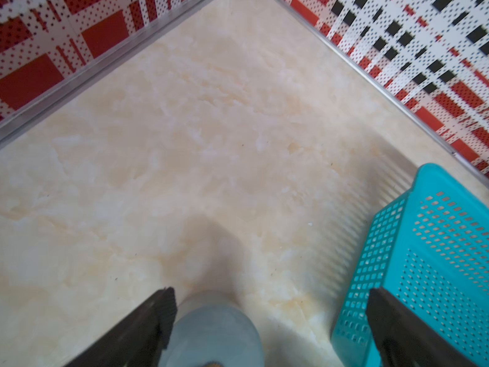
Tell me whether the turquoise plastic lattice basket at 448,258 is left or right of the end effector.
right

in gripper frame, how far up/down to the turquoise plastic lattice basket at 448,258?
down by 16.4 cm

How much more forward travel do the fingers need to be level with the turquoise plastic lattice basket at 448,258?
18.3 cm

